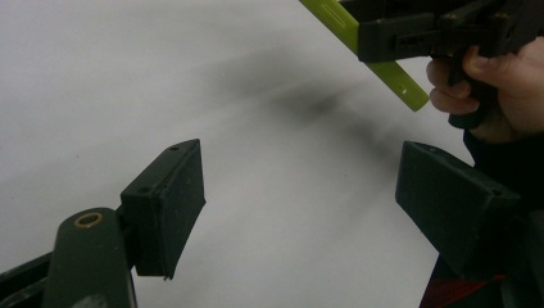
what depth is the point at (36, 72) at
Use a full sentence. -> The depth of the point at (36, 72) is 173 millimeters.
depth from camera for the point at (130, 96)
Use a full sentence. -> Looking through the camera, the point at (130, 96) is about 193 millimeters away.
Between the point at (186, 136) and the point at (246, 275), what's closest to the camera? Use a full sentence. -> Comparing how far the point at (186, 136) and the point at (246, 275) are from the camera, the nearer is the point at (246, 275).
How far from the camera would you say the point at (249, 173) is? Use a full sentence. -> The photo places the point at (249, 173) at a depth of 207 millimeters.
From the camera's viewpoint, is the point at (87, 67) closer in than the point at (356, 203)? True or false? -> true
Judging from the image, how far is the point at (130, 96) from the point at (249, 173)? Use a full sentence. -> The distance of the point at (130, 96) from the point at (249, 173) is about 100 millimeters.
